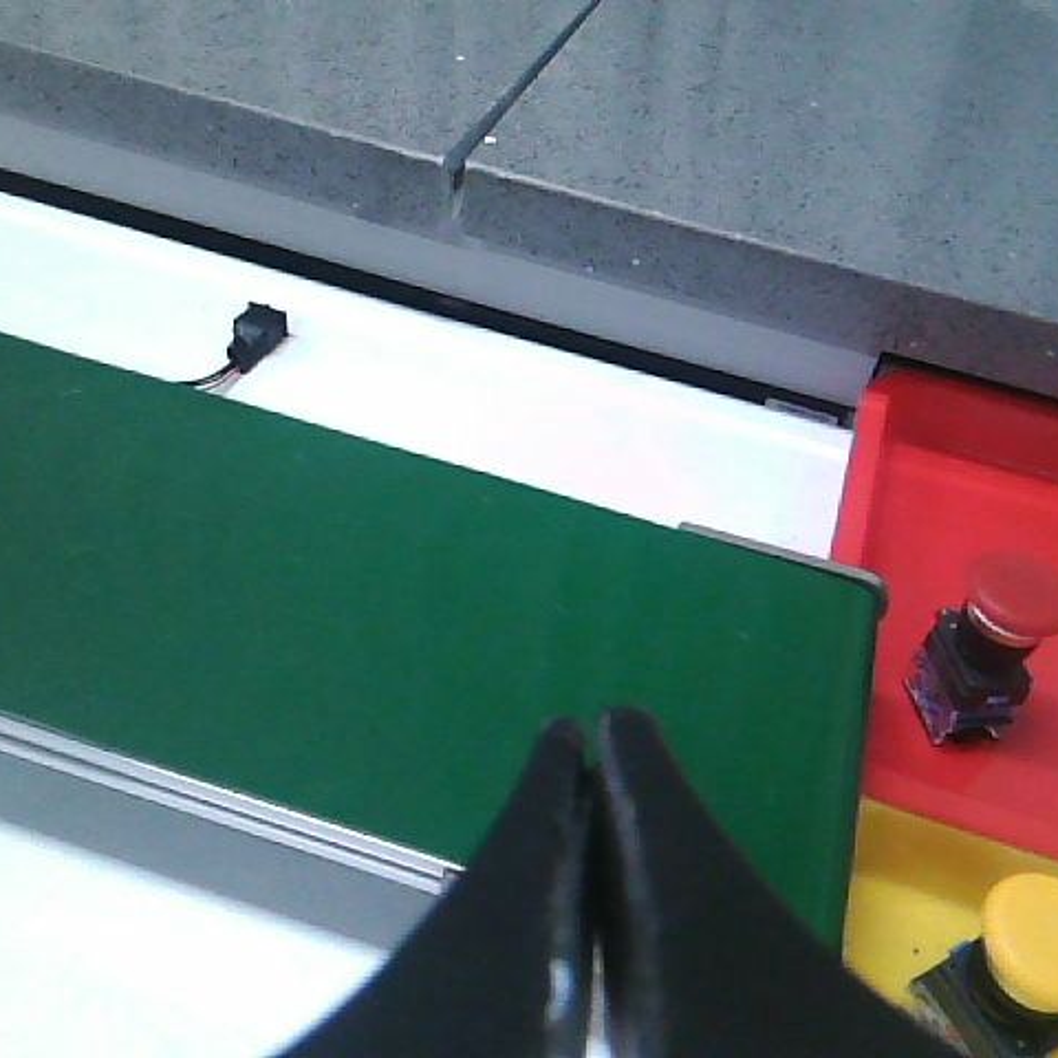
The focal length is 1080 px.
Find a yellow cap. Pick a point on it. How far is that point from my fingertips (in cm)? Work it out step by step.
Where the fingertips would meet: pixel (613, 801), depth ~ 11.7 cm
Yellow cap: pixel (1050, 942), depth ~ 29.6 cm
Forward = object depth - fingertip depth = 29.6 - 11.7 = 17.9 cm
Right of the fingertips ~ 12.2 cm
Down from the fingertips ~ 8.6 cm
Total distance = sqrt(forward**2 + right**2 + down**2) = sqrt(17.9**2 + 12.2**2 + 8.6**2) = 23.3 cm
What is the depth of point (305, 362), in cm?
54.7
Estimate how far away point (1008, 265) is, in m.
0.520
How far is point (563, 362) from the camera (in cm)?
57.2
